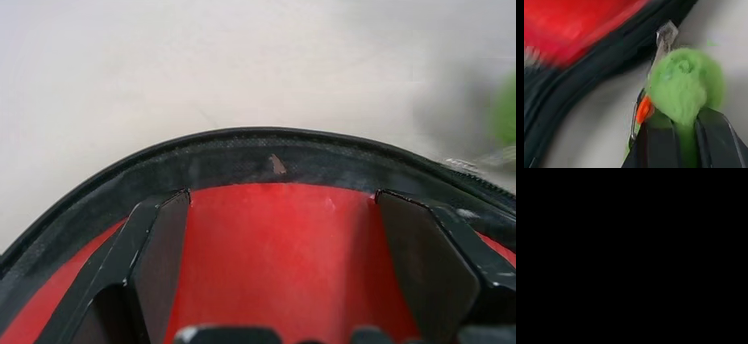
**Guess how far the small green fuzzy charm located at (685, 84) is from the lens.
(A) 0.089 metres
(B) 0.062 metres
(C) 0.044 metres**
(A)

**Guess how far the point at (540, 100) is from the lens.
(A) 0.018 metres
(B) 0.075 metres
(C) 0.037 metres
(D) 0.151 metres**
(D)

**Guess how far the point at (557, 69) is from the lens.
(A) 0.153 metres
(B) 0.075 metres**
(A)

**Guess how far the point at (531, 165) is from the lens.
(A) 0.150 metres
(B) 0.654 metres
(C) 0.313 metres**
(A)

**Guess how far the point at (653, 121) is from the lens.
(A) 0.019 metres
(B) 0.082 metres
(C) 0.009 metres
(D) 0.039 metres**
(B)

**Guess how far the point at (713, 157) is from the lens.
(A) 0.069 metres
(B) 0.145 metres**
(A)

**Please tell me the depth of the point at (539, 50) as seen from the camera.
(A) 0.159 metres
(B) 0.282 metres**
(A)

